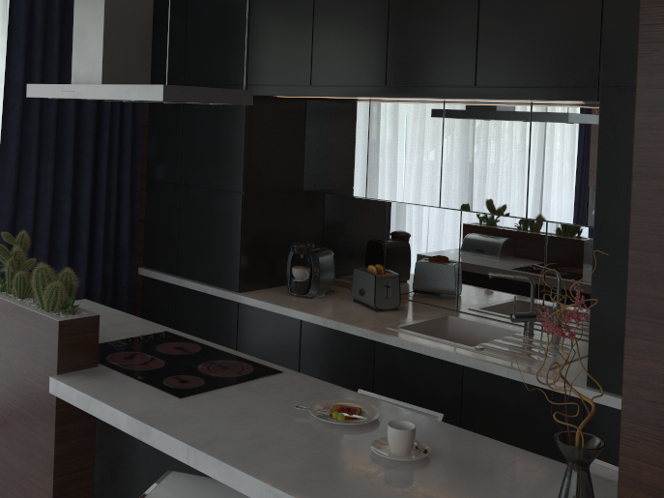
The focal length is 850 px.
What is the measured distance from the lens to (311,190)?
5.05m

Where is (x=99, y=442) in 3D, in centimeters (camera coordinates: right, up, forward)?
(-90, -74, 340)

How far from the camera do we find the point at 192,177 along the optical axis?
198 inches

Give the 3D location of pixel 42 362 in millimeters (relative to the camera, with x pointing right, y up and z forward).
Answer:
(-1114, -432, 3323)

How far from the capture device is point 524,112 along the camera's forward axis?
160 inches

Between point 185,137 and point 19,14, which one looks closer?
point 19,14

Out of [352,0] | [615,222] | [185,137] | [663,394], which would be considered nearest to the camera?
[663,394]

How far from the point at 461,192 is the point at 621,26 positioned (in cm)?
134

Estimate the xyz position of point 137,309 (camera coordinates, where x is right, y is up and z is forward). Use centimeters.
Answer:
(-125, -39, 554)

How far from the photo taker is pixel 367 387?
424cm

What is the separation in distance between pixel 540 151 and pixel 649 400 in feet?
8.04

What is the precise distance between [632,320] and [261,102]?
3.33m

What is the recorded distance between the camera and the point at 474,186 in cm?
428

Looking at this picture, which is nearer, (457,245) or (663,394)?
(663,394)

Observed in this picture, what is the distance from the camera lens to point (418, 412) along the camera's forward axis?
3.18 metres

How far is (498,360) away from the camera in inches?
149

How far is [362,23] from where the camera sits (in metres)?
4.05

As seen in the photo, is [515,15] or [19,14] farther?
[19,14]

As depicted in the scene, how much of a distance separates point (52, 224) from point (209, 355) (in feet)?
6.37

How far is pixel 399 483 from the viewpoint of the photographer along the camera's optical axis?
2496 mm

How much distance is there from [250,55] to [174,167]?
3.09ft

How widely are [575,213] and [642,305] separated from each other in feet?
7.58

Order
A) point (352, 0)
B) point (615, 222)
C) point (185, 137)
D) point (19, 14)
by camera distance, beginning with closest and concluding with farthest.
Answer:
point (615, 222) < point (352, 0) < point (19, 14) < point (185, 137)
